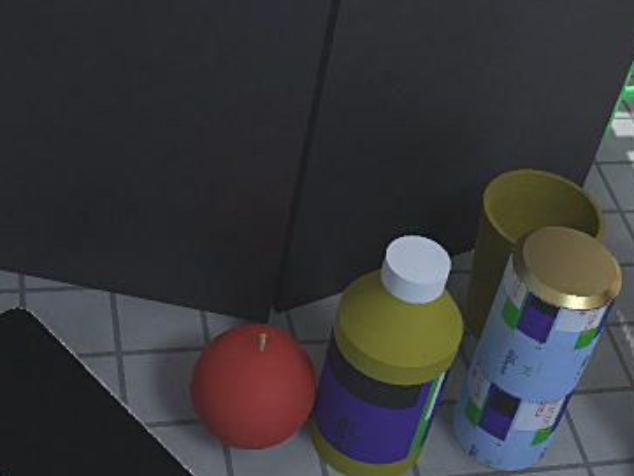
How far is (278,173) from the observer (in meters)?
0.631

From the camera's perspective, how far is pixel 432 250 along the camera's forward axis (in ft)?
1.918

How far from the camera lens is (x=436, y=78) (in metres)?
0.644

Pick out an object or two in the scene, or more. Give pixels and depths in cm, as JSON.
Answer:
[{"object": "bottle", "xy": [387, 364], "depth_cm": 58.6}, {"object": "can", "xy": [534, 346], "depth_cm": 59.4}, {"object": "phone", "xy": [53, 439], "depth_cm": 62.9}]

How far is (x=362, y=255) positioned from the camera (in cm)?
72.2

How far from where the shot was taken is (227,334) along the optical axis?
2.083ft

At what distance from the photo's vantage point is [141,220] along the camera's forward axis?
666mm

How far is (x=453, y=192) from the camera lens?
28.52 inches

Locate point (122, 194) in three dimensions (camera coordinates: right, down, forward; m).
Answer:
(-0.098, -0.022, 0.655)

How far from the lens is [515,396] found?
0.620 m
